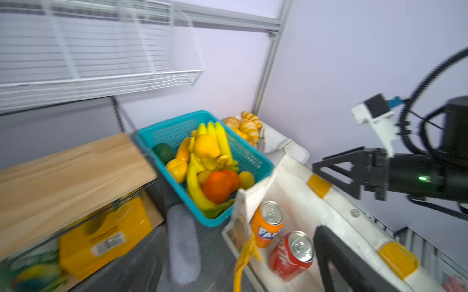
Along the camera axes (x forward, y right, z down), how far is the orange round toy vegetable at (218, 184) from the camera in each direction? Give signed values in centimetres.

(40.4, -4.5, 9.3)

